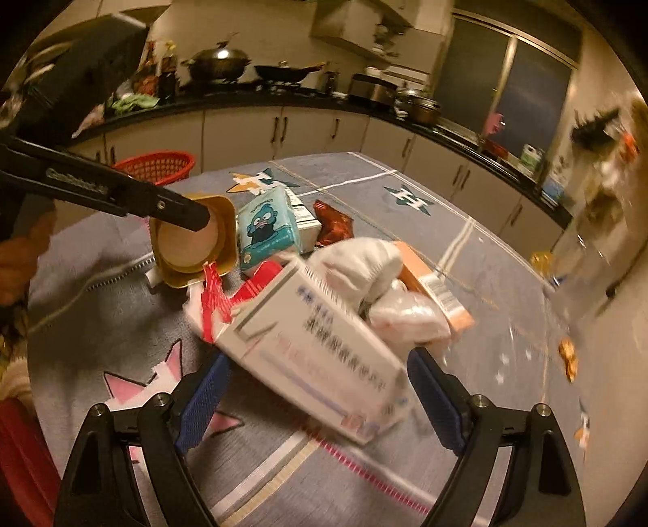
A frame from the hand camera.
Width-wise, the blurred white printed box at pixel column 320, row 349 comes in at 53 mm.
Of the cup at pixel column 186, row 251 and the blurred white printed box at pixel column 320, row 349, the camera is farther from the cup.
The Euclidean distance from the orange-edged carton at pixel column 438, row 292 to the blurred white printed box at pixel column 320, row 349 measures 124 mm.
